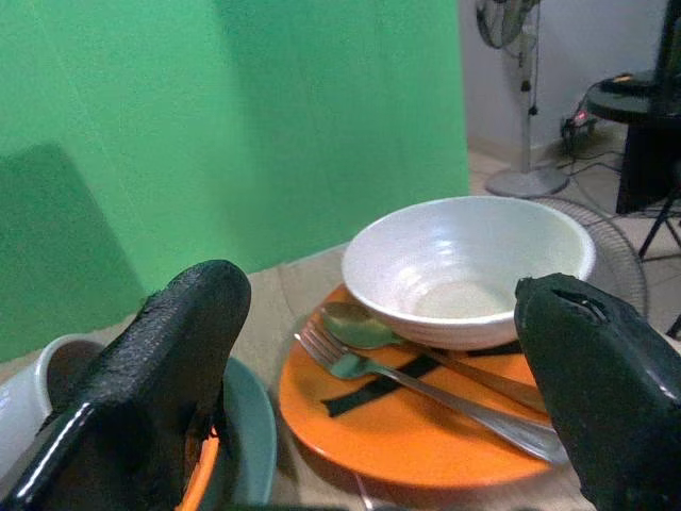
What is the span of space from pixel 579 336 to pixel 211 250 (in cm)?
39.8

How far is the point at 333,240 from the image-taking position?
1.557ft

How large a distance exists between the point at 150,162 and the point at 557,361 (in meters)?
0.379

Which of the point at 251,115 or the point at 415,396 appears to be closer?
the point at 415,396

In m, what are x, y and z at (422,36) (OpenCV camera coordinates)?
(0.075, -0.209, 0.412)

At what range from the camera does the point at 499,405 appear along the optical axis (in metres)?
0.252

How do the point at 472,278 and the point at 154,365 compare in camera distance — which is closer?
the point at 154,365

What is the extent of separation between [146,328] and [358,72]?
0.389 m

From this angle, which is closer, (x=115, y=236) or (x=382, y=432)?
(x=382, y=432)

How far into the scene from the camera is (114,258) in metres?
0.406

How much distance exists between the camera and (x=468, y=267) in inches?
13.65

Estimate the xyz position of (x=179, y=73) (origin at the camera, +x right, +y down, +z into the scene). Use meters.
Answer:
(-0.136, -0.152, 0.360)

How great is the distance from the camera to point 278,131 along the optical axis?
40.6 cm

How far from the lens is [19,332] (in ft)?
1.328

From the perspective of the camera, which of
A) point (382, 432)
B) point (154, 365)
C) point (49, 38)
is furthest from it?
point (49, 38)

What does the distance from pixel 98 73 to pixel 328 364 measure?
287mm

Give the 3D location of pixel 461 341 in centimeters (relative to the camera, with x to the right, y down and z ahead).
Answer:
(6.5, 4.6, 24.3)

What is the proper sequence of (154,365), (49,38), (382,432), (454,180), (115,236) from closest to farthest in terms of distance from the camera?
(154,365)
(382,432)
(49,38)
(115,236)
(454,180)

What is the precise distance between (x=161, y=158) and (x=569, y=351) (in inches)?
14.93

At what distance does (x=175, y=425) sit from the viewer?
0.068 meters

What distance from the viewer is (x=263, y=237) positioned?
446 millimetres

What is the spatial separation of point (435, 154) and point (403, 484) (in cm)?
34.7

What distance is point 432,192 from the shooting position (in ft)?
1.613
